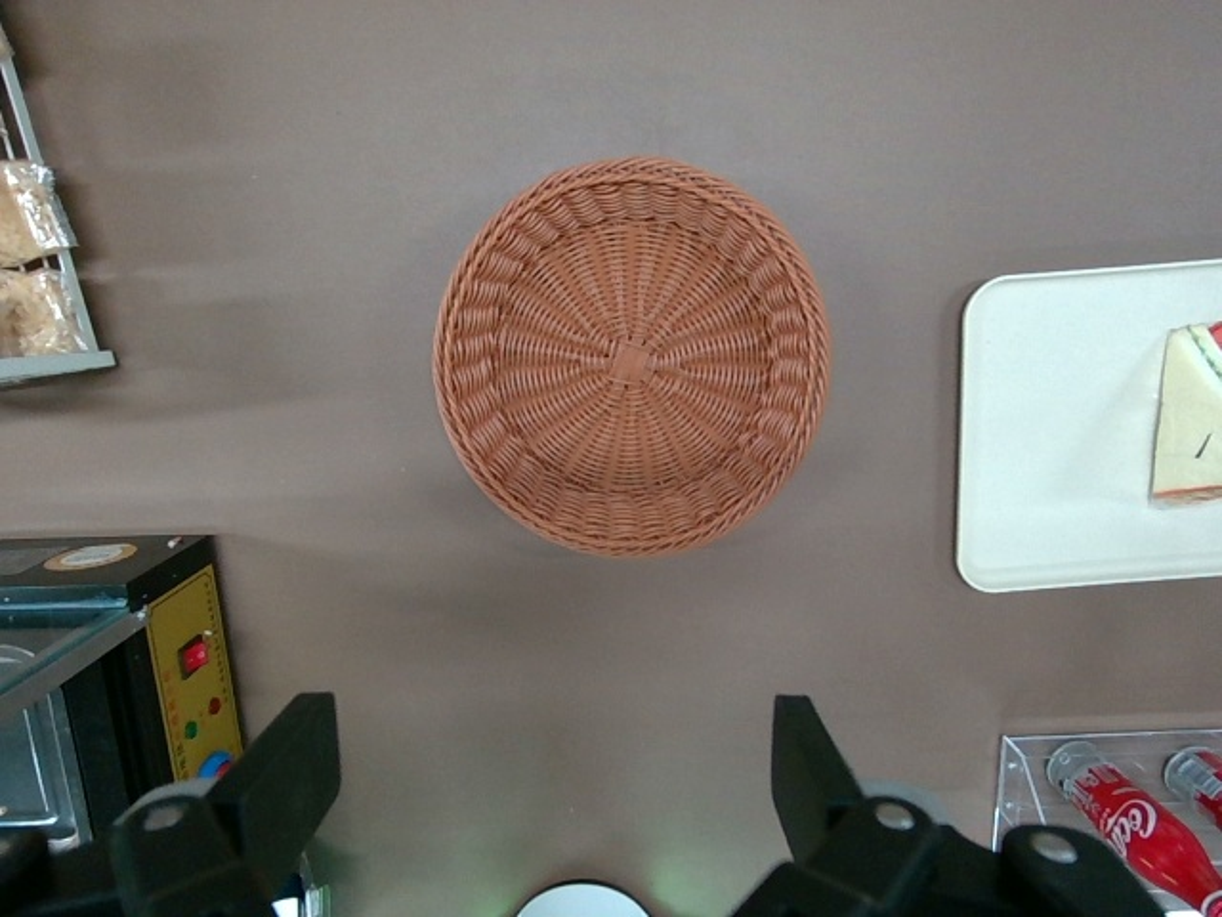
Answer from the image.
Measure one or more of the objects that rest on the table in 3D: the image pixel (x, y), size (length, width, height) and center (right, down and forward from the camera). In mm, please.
1. round wicker basket: [632, 356], [283, 283, 59], [15, -72, 574] mm

